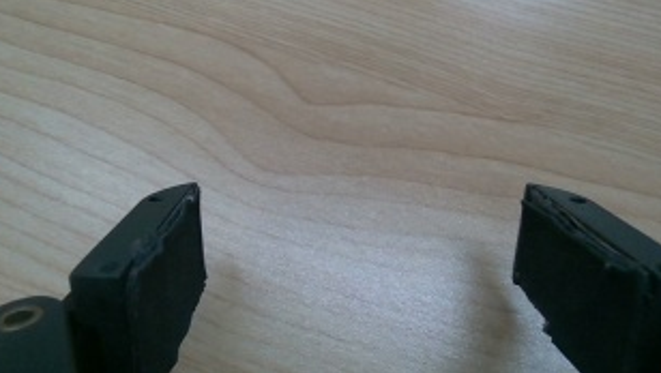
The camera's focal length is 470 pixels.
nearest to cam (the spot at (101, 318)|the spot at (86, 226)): The spot at (101, 318)
